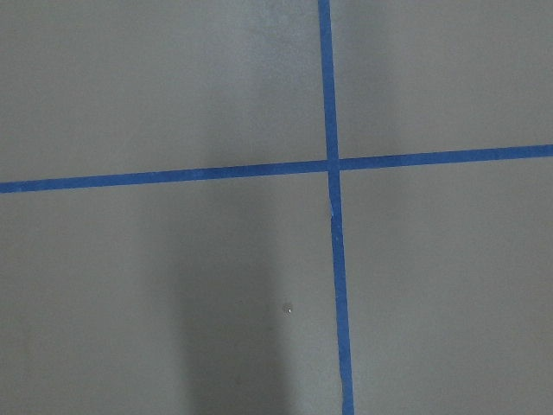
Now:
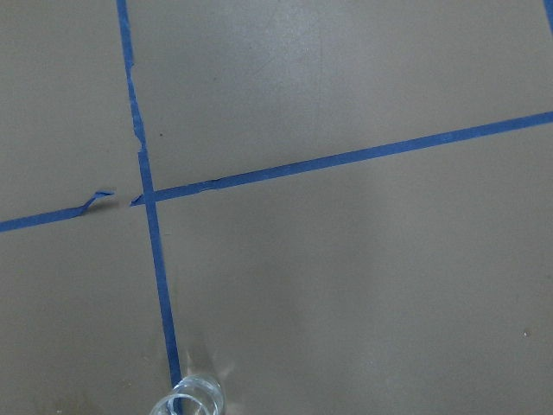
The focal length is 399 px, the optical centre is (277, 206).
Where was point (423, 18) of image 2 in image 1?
[199, 45]
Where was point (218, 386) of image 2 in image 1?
out of view
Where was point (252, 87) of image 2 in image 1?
[22, 96]
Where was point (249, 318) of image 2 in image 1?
out of view
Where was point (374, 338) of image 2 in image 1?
[98, 363]
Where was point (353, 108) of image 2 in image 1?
[115, 131]
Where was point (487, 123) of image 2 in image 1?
[242, 164]
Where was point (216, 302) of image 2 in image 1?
out of view
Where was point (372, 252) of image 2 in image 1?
[109, 279]
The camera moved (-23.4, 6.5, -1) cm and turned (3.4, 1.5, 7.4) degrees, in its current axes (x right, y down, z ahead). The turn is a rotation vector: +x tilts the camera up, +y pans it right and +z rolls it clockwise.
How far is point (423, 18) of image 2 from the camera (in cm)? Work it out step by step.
Same point in image 1: (199, 45)
Lens distortion: small
Without the rotation = (199, 45) rotated by (-3.4, -1.5, -7.4) degrees = (172, 83)
Shift in x = 172 - 423 = -251 px
Pixels from centre = 172 - 277 = -105 px
Depth = (focal length × move right - pixels from centre × move ahead) / shift = (399 × (-23.4) - (-105) × (-1)) / (-251) = (-9336.6 - 105) / (-251) = -9441.6 / (-251) = 37.6 cm
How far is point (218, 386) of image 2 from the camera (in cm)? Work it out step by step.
Same point in image 1: out of view, so can't triangulate
Estimated depth ≈ 35.8 cm
